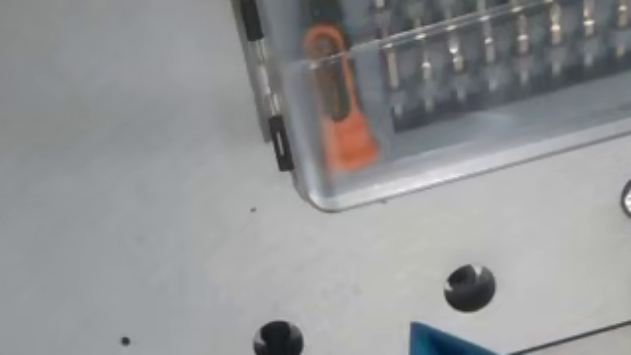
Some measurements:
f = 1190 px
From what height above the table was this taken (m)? It's 0.392 metres up.
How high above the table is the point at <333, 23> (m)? Its height is 0.018 metres.
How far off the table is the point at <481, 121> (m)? Its height is 0.020 metres.
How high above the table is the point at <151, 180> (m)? Its height is 0.000 metres.
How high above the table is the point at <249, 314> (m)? It's 0.000 metres up.
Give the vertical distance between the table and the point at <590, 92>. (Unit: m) It's 0.018 metres up.
